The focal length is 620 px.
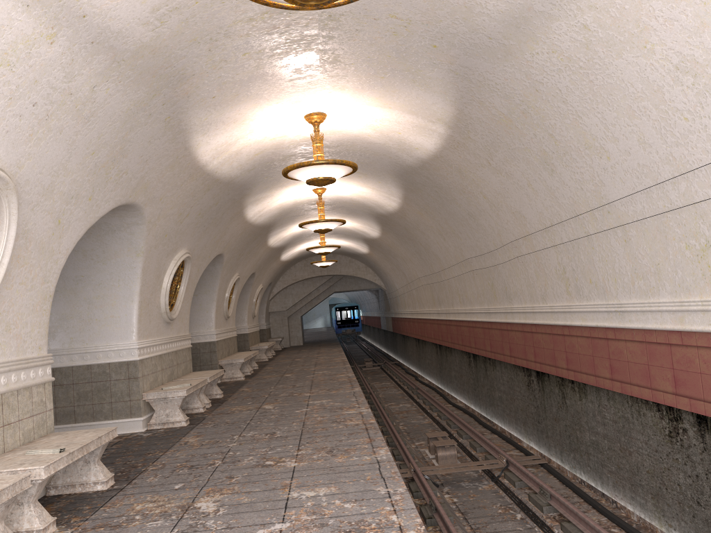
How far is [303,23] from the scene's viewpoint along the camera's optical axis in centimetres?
558

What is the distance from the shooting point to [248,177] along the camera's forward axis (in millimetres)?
10126

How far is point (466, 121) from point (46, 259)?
15.4 feet

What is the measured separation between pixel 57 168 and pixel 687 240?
5180 mm

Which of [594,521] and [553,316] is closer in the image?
[594,521]

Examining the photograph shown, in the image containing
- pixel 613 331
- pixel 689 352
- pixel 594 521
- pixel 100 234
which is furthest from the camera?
pixel 100 234

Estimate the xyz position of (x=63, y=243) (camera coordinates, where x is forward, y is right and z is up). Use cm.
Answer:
(586, -278, 22)

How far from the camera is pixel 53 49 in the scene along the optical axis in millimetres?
4170

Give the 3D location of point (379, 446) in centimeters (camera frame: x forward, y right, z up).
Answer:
(619, 24, -181)

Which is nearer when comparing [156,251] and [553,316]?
[553,316]

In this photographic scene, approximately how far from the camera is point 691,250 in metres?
4.85

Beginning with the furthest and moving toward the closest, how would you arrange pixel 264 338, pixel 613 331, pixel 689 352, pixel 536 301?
pixel 264 338
pixel 536 301
pixel 613 331
pixel 689 352

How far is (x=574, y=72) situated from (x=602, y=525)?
4.47 m

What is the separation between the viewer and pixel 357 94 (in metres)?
7.44

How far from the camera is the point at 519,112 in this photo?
618 centimetres

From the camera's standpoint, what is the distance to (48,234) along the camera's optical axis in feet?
18.1

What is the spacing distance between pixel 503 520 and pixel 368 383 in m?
12.7

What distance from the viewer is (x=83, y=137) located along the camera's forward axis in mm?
5271

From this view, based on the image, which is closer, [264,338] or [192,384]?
[192,384]

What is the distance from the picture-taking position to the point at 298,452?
6266mm

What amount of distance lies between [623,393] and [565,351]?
1.28 metres

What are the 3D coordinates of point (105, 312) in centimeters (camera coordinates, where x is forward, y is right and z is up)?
(850, -345, -64)

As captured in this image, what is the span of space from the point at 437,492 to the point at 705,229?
15.8 ft
